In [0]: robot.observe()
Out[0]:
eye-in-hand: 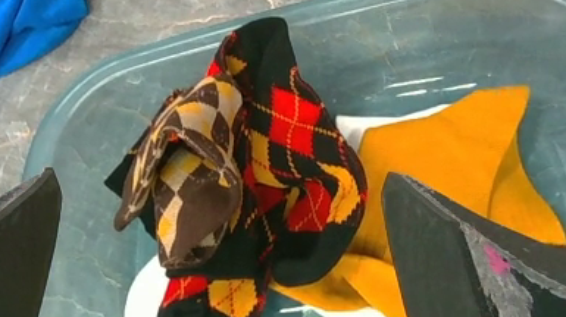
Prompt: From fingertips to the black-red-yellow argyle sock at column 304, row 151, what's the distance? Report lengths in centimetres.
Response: 17.3 cm.

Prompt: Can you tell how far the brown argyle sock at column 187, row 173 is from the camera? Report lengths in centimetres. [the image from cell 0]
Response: 33.2 cm.

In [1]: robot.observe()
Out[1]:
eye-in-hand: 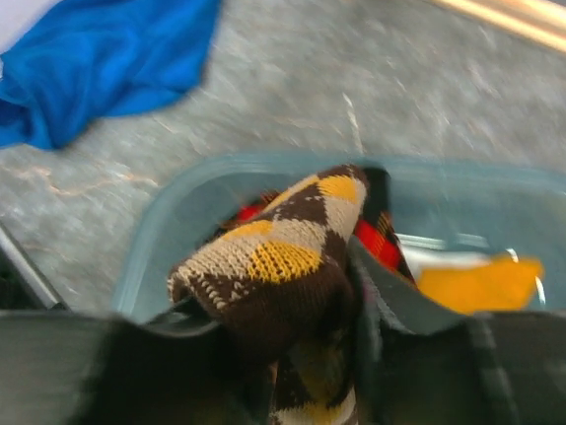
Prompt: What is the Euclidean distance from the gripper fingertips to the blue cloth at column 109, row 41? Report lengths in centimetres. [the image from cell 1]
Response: 40.6 cm.

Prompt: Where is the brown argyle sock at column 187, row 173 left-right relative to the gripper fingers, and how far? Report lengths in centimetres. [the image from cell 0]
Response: 2.1 cm left.

